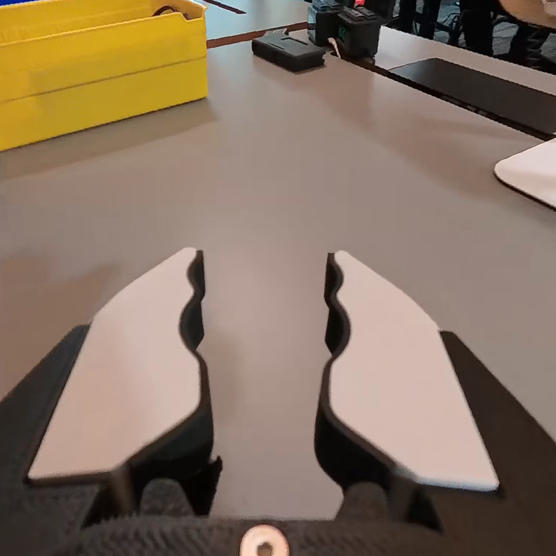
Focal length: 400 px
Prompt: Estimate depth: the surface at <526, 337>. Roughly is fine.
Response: roughly 24 centimeters

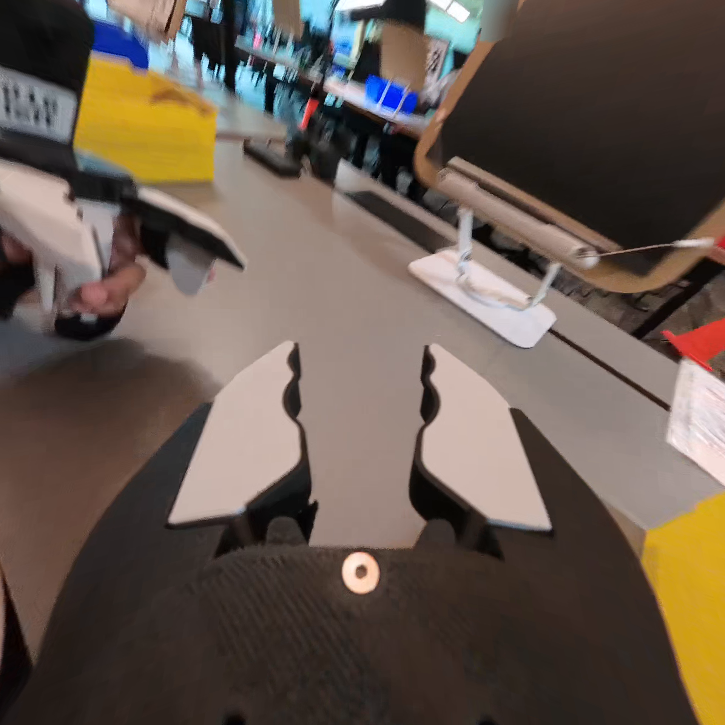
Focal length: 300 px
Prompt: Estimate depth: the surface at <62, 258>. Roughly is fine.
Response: roughly 13 centimeters

